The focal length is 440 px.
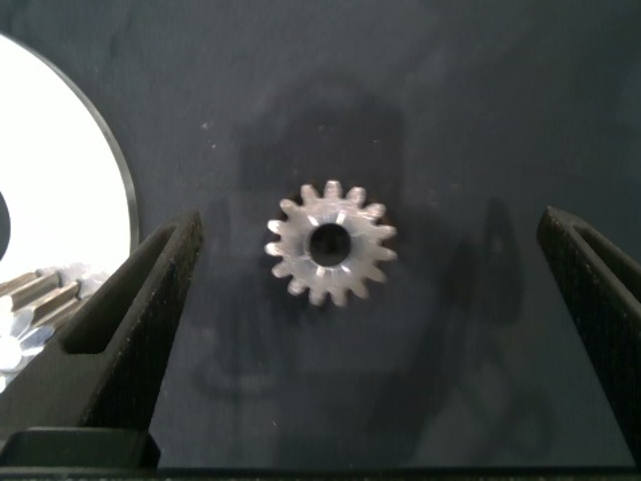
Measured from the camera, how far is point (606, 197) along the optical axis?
0.16 metres

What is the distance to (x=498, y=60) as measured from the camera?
0.492 feet

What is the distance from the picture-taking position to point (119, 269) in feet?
0.32

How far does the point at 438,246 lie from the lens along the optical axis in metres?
0.17

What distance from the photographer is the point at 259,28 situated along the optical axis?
5.92 inches

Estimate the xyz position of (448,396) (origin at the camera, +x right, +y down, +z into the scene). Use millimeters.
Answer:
(54, 65, 181)

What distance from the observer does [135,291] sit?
96mm

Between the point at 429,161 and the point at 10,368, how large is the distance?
0.530 feet

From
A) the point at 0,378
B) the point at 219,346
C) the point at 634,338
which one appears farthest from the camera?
the point at 219,346

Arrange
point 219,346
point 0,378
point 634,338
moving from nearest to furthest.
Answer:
point 634,338 → point 0,378 → point 219,346

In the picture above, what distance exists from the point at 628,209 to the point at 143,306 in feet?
0.56

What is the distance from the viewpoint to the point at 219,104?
0.513 feet

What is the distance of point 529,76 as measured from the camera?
15.1cm

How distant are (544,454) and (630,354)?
131 mm

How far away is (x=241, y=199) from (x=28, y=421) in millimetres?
108

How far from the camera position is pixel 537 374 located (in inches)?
6.97

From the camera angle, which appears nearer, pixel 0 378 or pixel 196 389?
pixel 0 378

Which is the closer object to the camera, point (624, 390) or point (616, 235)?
point (624, 390)

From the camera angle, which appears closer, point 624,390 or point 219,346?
point 624,390

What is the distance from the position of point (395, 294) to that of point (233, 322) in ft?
0.22

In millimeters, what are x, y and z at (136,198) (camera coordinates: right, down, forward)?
(-69, -16, 165)

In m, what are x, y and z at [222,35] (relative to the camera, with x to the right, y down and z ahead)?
(-0.034, -0.071, 0.151)

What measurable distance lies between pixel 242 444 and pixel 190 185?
0.372ft
